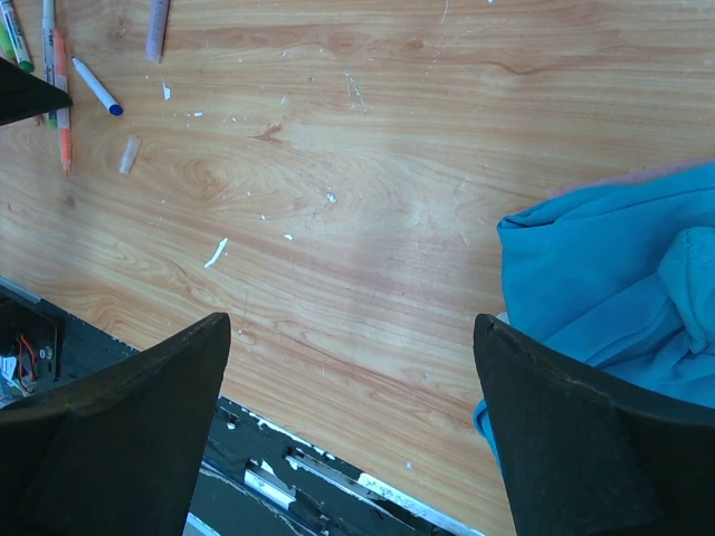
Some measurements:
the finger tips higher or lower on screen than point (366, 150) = Lower.
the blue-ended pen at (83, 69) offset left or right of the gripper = Left 9.3in.
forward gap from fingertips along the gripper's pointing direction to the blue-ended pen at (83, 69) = 11.9in.
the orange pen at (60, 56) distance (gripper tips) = 17.1in.
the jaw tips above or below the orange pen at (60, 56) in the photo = Below.
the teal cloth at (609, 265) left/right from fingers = Right 4.4in.
